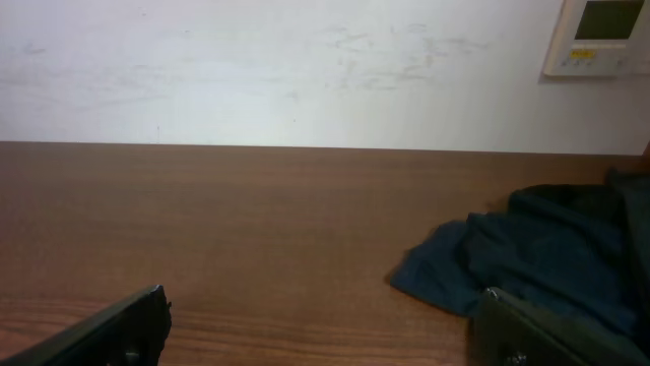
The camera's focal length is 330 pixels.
lateral gap to the cloth at (559, 250): Right 23.3 centimeters.
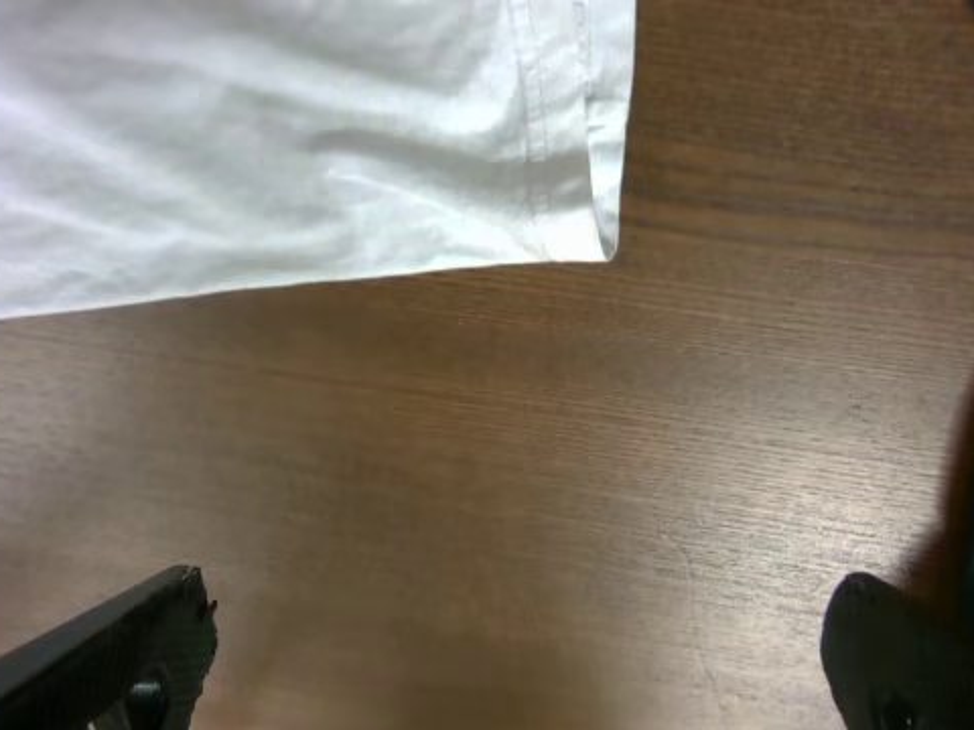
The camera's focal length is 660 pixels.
lateral gap to the cloth at (165, 149): Left 12.6 centimeters.
